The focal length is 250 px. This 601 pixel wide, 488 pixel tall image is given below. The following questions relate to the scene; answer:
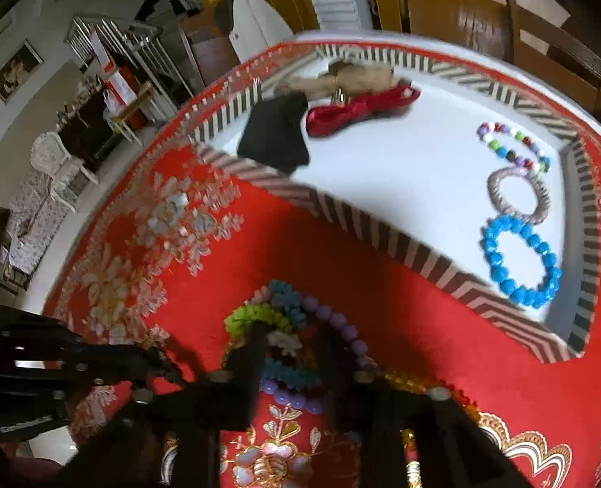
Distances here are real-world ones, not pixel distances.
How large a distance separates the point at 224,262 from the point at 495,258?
0.180 m

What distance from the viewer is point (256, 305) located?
0.141 metres

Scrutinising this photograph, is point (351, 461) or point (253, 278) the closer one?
point (351, 461)

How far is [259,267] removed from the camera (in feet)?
0.534

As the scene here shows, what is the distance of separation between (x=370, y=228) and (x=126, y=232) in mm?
245

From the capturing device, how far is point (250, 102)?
9.27 inches

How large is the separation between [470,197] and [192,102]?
0.414 meters

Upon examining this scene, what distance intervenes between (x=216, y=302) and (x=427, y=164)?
0.604ft

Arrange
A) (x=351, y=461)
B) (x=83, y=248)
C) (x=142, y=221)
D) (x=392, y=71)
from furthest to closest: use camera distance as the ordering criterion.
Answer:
(x=83, y=248)
(x=142, y=221)
(x=392, y=71)
(x=351, y=461)

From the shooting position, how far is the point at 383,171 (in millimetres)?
174

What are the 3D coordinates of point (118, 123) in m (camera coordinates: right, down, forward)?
(-2.007, -1.415, 2.035)

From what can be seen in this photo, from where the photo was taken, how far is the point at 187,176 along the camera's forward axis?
9.32 inches

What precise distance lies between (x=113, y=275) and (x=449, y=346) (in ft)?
0.938

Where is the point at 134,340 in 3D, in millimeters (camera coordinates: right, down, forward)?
(-134, 76, 159)

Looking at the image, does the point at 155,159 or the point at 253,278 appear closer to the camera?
the point at 253,278

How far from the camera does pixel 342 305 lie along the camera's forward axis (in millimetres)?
138

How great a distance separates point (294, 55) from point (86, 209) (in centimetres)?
278.4

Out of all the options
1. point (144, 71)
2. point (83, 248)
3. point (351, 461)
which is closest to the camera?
point (351, 461)

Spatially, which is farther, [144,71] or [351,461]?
[144,71]

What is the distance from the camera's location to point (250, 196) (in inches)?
7.70

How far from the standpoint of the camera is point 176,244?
0.193m

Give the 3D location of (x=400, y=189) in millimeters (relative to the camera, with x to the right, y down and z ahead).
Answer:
(70, -39, 163)

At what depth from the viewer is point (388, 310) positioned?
13.0cm
